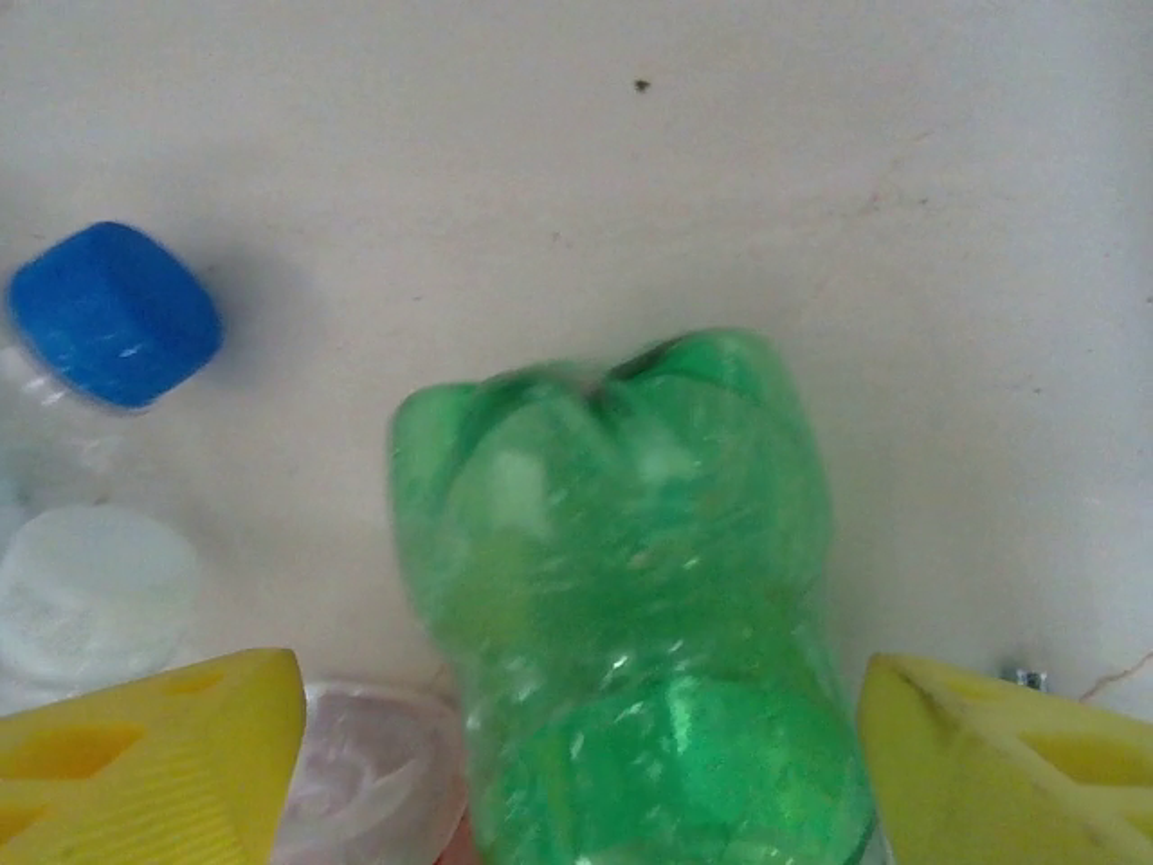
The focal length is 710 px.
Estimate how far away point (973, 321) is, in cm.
11.8
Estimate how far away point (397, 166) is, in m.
0.132
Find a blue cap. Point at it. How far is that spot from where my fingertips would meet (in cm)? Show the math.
Where the fingertips would meet: pixel (583, 685), depth ≈ 9.4 cm
Blue cap: pixel (118, 309), depth ≈ 11.7 cm
Ahead = object depth - fingertip depth = 11.7 - 9.4 = 2.3 cm
Right of the fingertips ≈ -7.8 cm
Down from the fingertips ≈ -5.4 cm
Distance = √(ahead² + right² + down²) = √(2.3² + (-7.8)² + (-5.4)²) = 9.8 cm
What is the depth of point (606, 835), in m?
0.082
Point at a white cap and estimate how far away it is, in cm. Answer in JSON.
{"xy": [90, 586], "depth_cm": 11.8}
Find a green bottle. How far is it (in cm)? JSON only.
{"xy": [631, 595], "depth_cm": 8.3}
